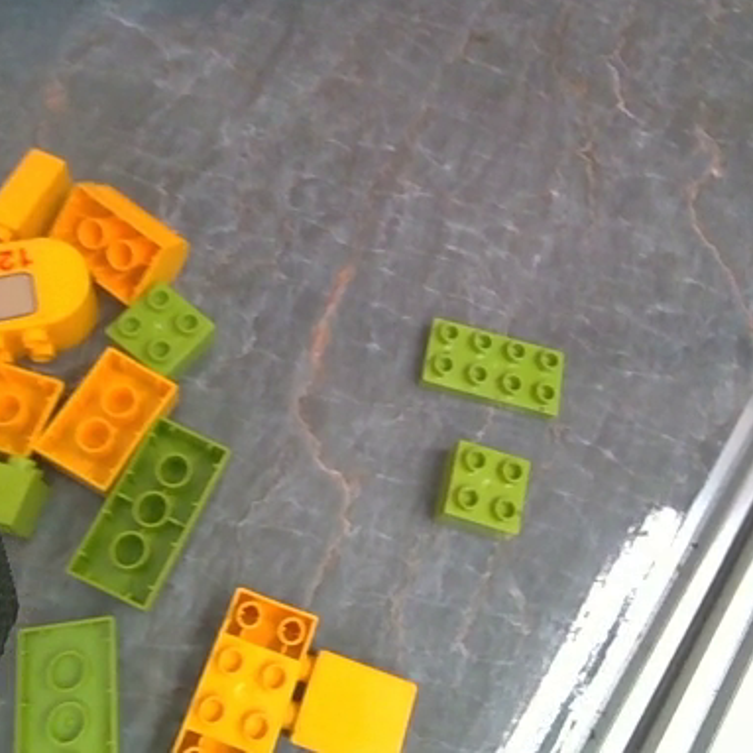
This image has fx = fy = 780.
In this shot, which object is closer to the gripper's fingertips, the orange brick at column 132, row 252 or the lime green brick at column 136, row 537? Answer: the lime green brick
Hey, how would you shift the lime green brick at column 136, row 537 so it ends up where the smaller smooth-faced orange block at column 93, row 439 is? Use the camera's left/right, up/down and forward/back. Answer: left by 2.0 cm, up by 3.4 cm and forward by 1.0 cm
